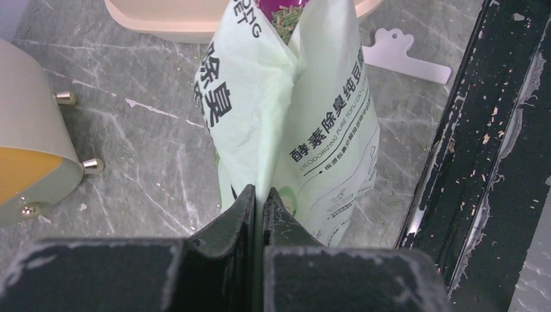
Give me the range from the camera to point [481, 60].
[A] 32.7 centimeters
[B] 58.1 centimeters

A

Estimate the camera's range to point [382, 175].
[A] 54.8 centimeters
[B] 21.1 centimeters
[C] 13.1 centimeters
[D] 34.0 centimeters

D

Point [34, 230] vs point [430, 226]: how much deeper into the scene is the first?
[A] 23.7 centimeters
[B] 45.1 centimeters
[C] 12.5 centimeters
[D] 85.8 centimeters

C

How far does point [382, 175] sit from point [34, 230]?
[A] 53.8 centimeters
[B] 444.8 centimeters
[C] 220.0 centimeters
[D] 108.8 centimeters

A

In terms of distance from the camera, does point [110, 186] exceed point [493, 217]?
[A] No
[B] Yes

B

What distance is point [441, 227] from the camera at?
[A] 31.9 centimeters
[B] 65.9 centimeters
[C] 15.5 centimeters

A

